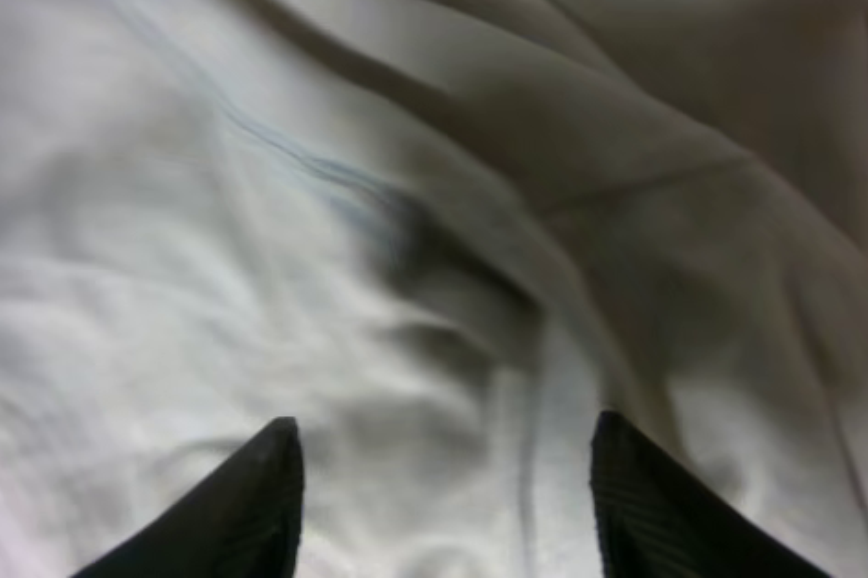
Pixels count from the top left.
How far must the arm move sideways so the gripper is aligned with the wrinkled cloth at pixel x=228, y=248? A rough figure will do.
For the wrinkled cloth at pixel x=228, y=248: 5 centimeters to the left.

Project the fingertip-to-wrinkled cloth at pixel x=228, y=248 vector onto the approach axis: how long is it? A rough figure will do.
Roughly 4 centimeters ahead of the tips.

